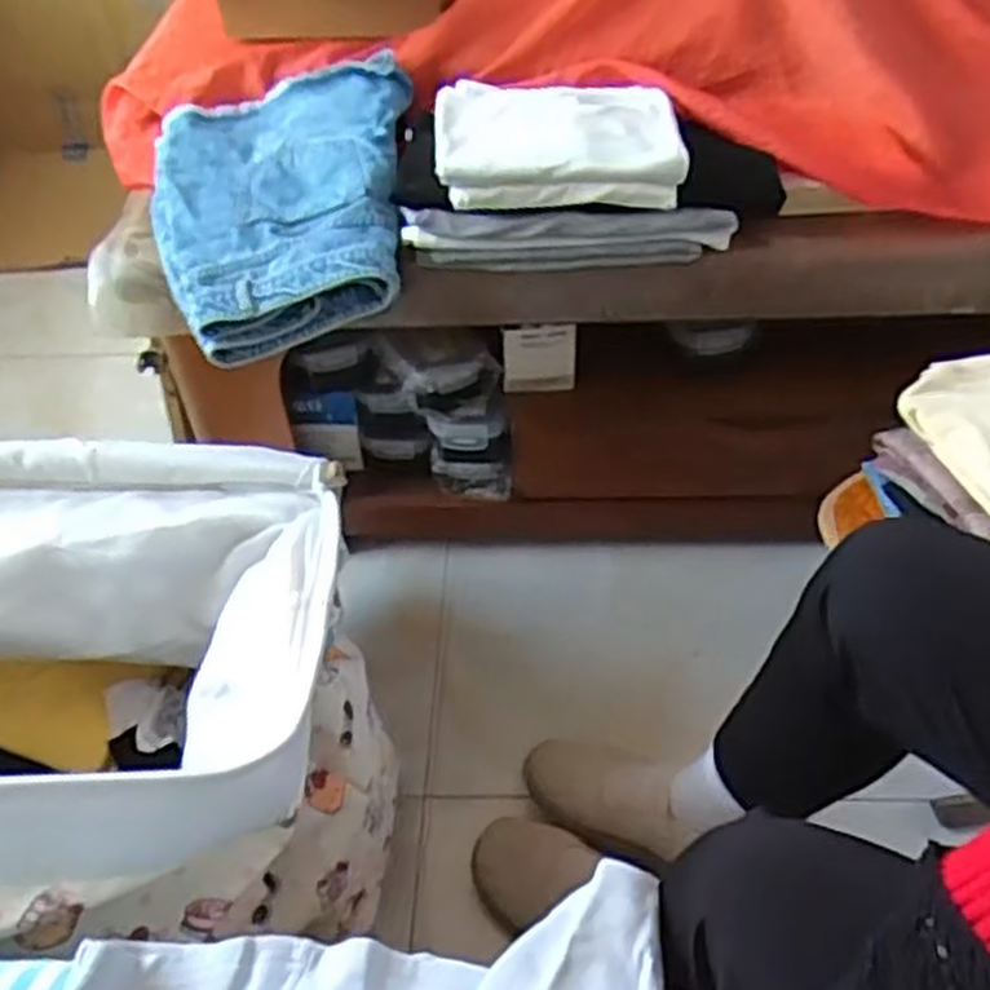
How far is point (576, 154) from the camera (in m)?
0.926
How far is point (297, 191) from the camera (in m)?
0.939
